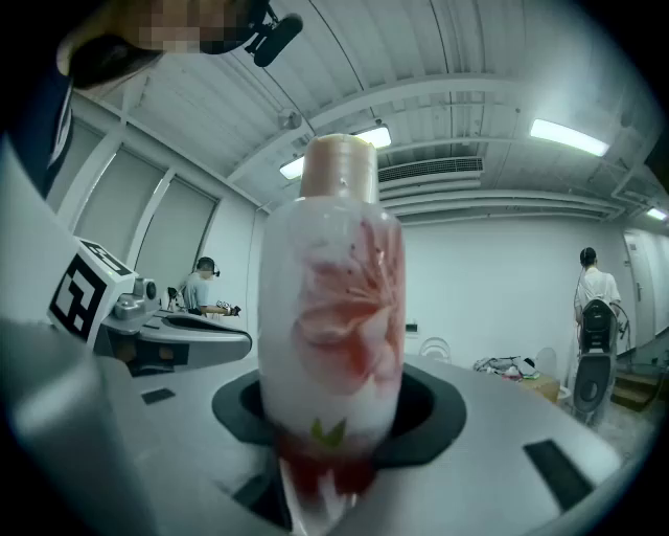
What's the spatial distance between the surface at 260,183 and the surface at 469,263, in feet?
approx. 10.4 ft

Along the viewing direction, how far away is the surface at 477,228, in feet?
approx. 5.6 ft

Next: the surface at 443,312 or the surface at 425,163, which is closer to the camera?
the surface at 425,163

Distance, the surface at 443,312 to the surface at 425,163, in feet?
approx. 5.8 ft

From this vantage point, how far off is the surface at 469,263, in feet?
approx. 5.5 ft

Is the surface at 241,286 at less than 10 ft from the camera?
yes

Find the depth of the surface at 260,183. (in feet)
approx. 7.0 ft

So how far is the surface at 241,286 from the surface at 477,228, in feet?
approx. 11.7 ft

